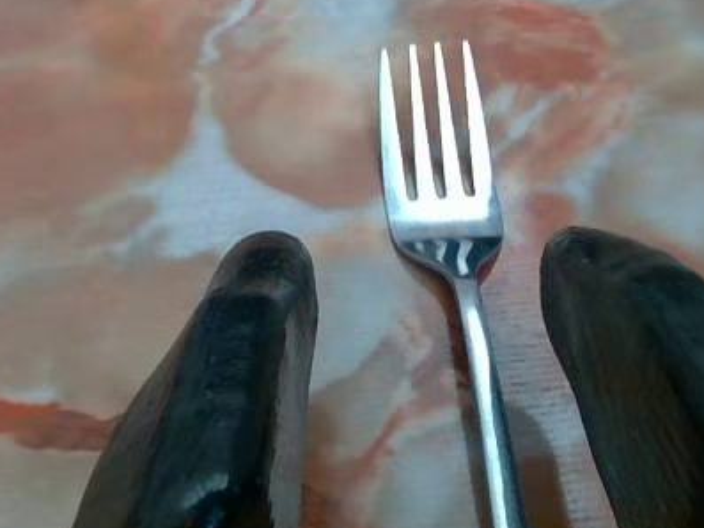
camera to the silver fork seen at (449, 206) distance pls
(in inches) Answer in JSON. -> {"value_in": 5.8}
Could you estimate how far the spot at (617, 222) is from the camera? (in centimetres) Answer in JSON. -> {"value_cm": 15.2}
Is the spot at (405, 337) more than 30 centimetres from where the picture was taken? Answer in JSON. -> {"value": false}
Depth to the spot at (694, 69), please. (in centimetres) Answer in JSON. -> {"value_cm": 18.1}
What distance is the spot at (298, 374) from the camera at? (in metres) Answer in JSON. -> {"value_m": 0.083}
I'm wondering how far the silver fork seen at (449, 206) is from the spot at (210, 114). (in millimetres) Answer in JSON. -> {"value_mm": 68}
